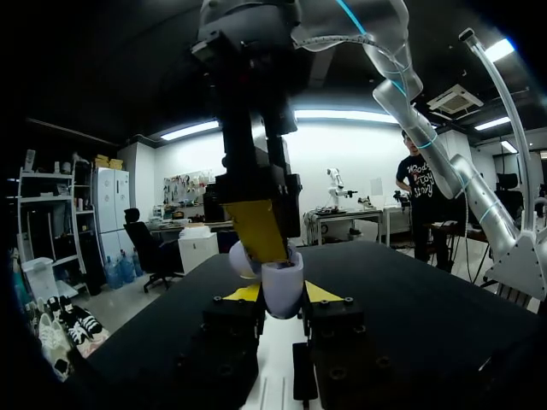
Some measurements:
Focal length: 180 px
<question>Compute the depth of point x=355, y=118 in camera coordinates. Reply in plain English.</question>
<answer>285 cm from the camera.</answer>
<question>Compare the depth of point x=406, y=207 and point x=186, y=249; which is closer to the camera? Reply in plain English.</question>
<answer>Point x=186, y=249 is the nearer one.</answer>
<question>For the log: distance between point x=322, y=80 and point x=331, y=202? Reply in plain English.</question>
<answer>It's about 215 cm.</answer>
